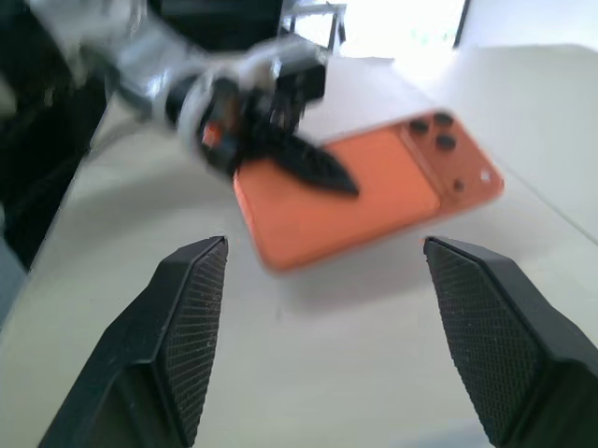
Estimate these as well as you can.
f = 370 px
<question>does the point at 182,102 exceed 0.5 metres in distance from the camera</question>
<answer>no</answer>
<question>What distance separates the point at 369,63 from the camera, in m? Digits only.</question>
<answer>0.582</answer>
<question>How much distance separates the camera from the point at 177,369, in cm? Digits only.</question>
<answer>6.3</answer>
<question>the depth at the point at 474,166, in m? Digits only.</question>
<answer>0.237</answer>
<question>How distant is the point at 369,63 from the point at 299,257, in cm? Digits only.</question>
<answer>48.2</answer>
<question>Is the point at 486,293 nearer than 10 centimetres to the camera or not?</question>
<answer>yes</answer>
